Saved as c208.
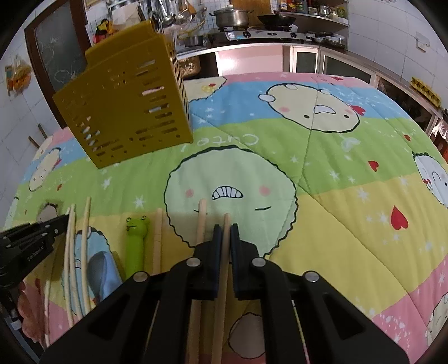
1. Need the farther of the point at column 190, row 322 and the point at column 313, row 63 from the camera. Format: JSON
{"value": "point at column 313, row 63"}
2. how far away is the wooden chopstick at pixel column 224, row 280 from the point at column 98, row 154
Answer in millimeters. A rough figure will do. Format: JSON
{"value_mm": 216}
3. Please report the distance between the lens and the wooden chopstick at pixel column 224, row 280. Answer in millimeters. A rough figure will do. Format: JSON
{"value_mm": 103}
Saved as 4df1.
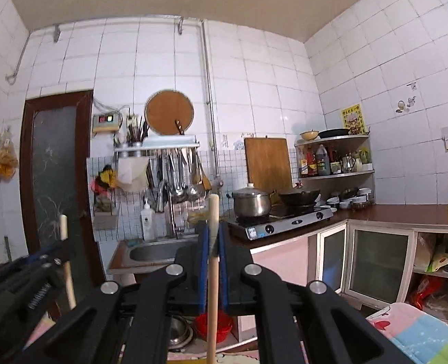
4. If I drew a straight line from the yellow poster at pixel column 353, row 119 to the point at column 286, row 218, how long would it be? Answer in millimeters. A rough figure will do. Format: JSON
{"value_mm": 1310}
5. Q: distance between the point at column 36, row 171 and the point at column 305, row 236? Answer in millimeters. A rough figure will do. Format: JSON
{"value_mm": 1914}
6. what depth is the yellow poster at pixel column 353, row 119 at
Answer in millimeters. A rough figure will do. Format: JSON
{"value_mm": 1742}
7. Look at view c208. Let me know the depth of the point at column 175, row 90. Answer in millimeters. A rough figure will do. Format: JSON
{"value_mm": 151}
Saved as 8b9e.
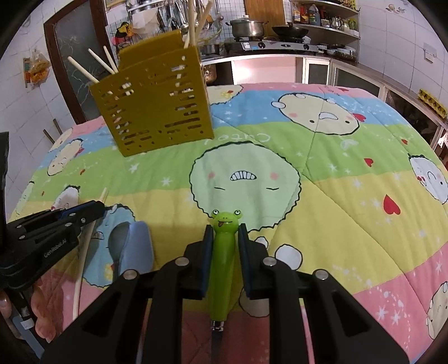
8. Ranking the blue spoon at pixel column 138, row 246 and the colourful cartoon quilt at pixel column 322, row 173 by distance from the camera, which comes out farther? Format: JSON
{"value": "colourful cartoon quilt"}
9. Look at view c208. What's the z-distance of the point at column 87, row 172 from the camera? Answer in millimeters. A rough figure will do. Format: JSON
{"value_mm": 198}
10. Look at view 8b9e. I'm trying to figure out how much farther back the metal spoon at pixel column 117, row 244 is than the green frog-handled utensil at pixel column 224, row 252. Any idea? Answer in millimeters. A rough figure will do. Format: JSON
{"value_mm": 25}
